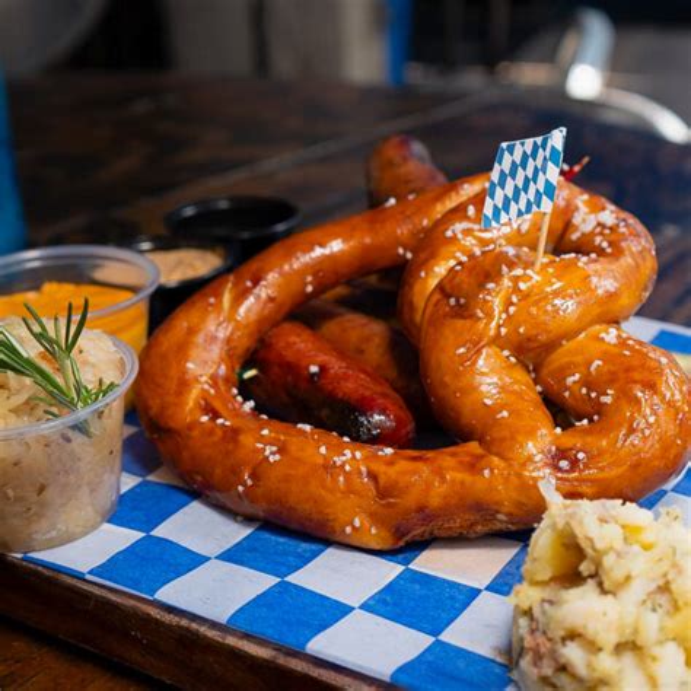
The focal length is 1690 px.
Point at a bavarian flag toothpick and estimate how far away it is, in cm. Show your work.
Location: (525, 182)
Edge pixels: (510, 220), (559, 127)
Apparent size = √((559 − 510)² + (220 − 127)²) = 105 px
Actual size ≈ 3.8 cm
Distance from the camera = focal length × actual size ÷ apparent size = 1690 × 3.8 ÷ 105 = 61.2 cm
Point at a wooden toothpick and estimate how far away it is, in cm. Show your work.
Location: (543, 239)
Edge pixels: (535, 270), (550, 210)
Apparent size = √((550 − 535)² + (270 − 210)²) = 62 px
Actual size ≈ 2.3 cm
Distance from the camera = focal length × actual size ÷ apparent size = 1690 × 2.3 ÷ 62 = 62.7 cm
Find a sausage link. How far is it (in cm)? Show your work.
Location: (325, 388)
Edge pixels: (255, 352), (413, 435)
Apparent size = √((413 − 255)² + (435 − 352)²) = 178 px
Actual size ≈ 6.8 cm
Distance from the camera = focal length × actual size ÷ apparent size = 1690 × 6.8 ÷ 178 = 64.6 cm
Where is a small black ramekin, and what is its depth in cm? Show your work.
Location: (235, 222)
Edge pixels: (165, 222), (298, 222)
Apparent size = 298 − 165 = 133 px
Actual size ≈ 6.8 cm
Distance from the camera = focal length × actual size ÷ apparent size = 1690 × 6.8 ÷ 133 = 86.4 cm
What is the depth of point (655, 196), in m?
0.954
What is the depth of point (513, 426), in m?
0.600
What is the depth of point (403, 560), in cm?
60.0
